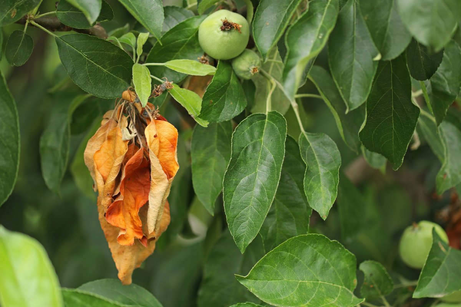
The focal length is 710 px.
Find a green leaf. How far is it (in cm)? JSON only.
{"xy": [253, 174], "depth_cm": 40.9}
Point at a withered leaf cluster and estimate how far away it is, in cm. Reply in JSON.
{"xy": [133, 179], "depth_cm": 40.8}
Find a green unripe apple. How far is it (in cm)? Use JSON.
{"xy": [224, 34], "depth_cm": 42.1}
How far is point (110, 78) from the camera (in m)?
0.411
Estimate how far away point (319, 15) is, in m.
0.372
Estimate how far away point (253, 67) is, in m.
0.437
